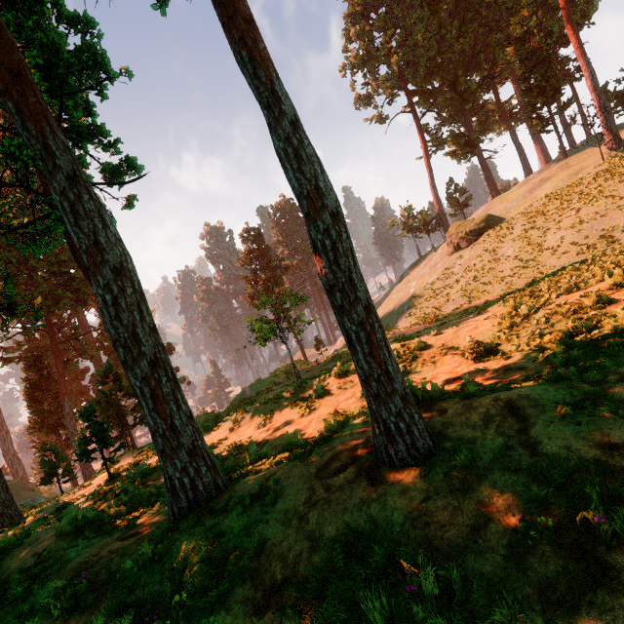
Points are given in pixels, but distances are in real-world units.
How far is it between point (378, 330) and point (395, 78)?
185ft

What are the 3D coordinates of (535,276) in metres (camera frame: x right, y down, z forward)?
(15.09, -2.40, 21.05)

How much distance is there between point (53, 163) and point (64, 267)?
118ft

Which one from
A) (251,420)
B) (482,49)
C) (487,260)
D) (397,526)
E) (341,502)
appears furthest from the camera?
(482,49)

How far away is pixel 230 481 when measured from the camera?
263 inches

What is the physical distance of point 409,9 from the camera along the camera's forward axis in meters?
45.6

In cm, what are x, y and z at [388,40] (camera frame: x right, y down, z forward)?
(1122, -3979, 4572)

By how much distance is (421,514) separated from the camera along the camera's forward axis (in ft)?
12.2

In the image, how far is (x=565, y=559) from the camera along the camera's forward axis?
107 inches

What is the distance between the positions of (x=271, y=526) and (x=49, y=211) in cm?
1111

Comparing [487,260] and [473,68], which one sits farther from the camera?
[473,68]

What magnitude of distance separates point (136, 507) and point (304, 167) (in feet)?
28.0

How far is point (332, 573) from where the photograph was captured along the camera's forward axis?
3.44 meters

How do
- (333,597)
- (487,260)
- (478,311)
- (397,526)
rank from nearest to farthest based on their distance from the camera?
(333,597) < (397,526) < (478,311) < (487,260)

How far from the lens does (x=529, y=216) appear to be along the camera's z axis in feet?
91.7

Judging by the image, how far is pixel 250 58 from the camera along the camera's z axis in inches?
169

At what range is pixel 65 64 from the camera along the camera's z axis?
11750 mm

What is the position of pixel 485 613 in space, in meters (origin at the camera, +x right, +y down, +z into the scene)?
(1.42, 2.48, 2.56)

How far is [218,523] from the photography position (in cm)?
476

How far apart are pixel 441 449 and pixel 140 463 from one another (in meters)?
15.7

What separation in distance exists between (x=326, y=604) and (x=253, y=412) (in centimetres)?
1099

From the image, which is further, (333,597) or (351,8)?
(351,8)

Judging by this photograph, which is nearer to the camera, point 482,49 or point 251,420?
point 251,420
